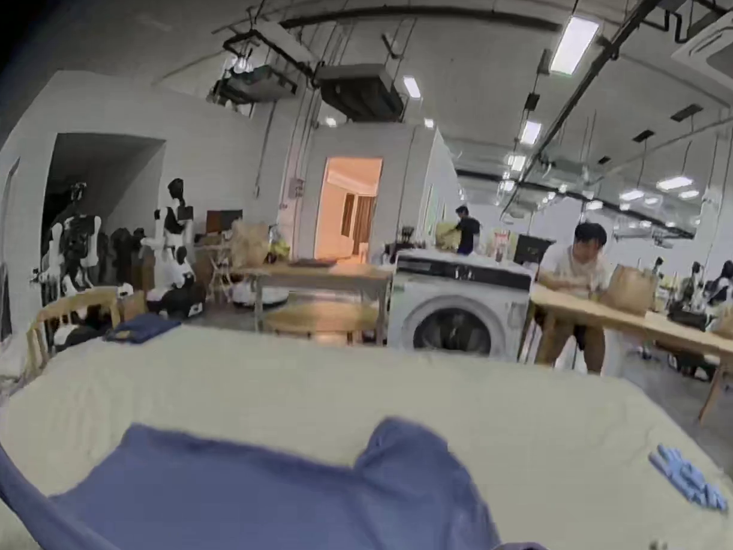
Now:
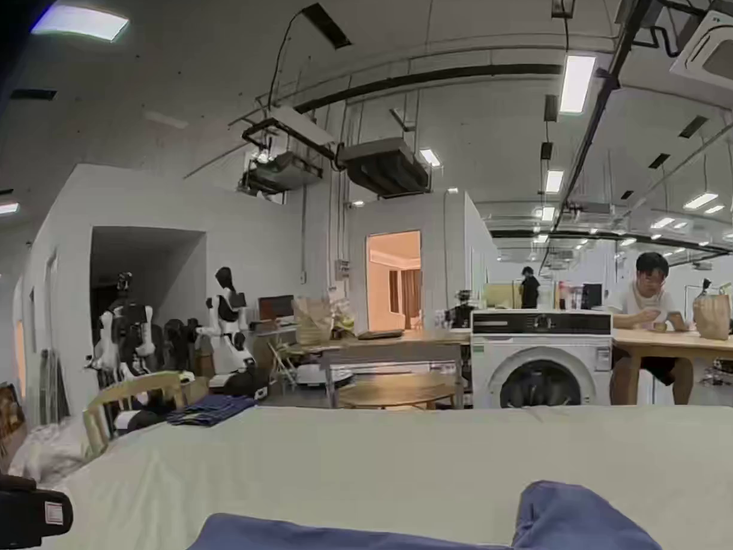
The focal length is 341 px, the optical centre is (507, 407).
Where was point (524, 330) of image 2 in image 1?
[445, 277]
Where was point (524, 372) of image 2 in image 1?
[444, 315]
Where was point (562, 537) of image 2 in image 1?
[393, 466]
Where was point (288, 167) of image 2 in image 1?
[263, 80]
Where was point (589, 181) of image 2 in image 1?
[568, 140]
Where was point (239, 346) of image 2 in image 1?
[180, 260]
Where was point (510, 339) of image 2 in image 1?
[430, 284]
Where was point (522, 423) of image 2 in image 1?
[412, 365]
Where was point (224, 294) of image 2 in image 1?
[173, 206]
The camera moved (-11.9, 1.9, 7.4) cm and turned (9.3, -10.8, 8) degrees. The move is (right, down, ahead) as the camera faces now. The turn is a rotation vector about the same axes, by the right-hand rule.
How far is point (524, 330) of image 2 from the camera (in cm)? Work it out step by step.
Match in image 1: (445, 277)
Lens distortion: too large to triangulate
Estimated depth ≈ 133.7 cm
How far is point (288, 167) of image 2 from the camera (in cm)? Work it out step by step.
Match in image 1: (263, 80)
Lens distortion: too large to triangulate
Estimated depth ≈ 371.4 cm
